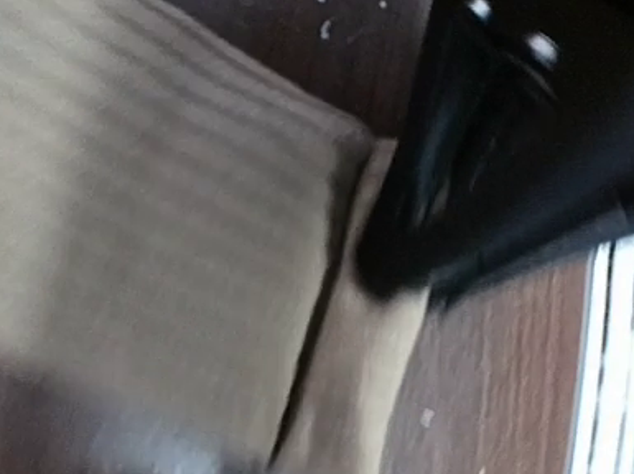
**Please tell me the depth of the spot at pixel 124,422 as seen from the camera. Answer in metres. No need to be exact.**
0.10 metres.

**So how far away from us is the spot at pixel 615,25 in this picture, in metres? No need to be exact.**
0.07 metres.

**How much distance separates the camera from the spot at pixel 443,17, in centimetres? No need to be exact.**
11 centimetres.

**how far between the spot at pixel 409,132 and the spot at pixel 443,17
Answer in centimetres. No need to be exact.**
3 centimetres.

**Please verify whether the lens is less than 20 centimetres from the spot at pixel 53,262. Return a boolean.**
True

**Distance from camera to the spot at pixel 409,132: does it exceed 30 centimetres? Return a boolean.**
False

